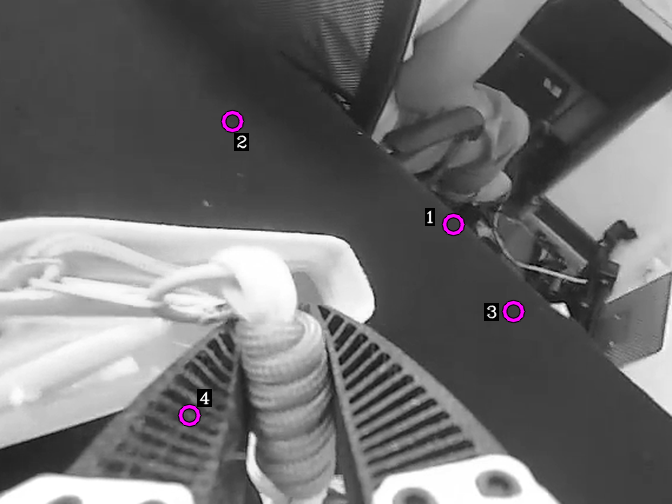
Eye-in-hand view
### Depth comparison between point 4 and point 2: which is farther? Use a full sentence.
Seen from the camera, of point 4 and point 2 the further one is point 2.

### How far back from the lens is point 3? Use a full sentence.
The camera is separated from point 3 by 0.449 m.

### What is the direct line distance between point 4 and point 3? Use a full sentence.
The vector from point 4 to point 3 has a length of 0.401 m.

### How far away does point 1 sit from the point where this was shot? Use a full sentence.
The image puts point 1 at a depth of 0.475 m.

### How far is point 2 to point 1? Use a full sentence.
The Euclidean distance from point 2 to point 1 measures 0.210 m.

